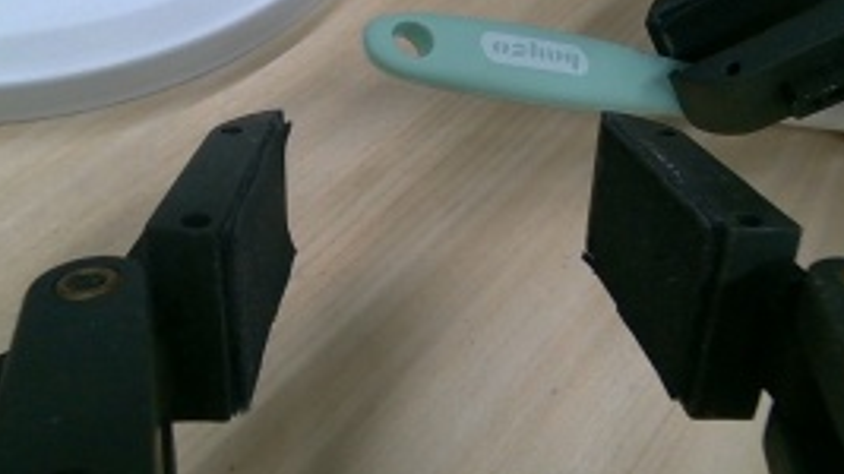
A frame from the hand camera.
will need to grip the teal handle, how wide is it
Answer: roughly 15 mm
